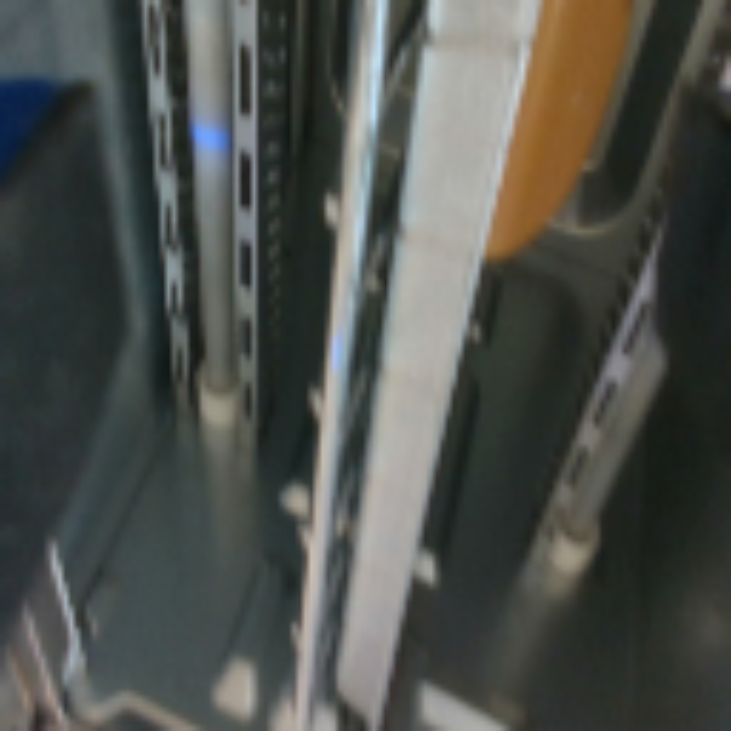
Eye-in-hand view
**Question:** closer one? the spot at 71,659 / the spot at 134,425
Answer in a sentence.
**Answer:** The spot at 71,659 and the spot at 134,425 differ in depth, and the closer of them is the spot at 71,659.

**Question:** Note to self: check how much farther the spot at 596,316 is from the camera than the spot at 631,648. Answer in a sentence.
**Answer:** The extra depth of the spot at 596,316 over the spot at 631,648 is 2.8 inches.

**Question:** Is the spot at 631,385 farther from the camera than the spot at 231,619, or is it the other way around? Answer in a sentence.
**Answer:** Seen from the camera, of the spot at 631,385 and the spot at 231,619 the further one is the spot at 231,619.

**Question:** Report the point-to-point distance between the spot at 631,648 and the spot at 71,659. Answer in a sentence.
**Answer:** The actual distance between the spot at 631,648 and the spot at 71,659 is close to 7.2 inches.

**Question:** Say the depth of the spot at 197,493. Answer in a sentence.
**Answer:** Judging by eye, the spot at 197,493 is 9.9 inches from the camera.

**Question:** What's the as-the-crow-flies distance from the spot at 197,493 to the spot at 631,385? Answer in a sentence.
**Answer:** distance from the spot at 197,493 to the spot at 631,385 is roughly 5.8 inches

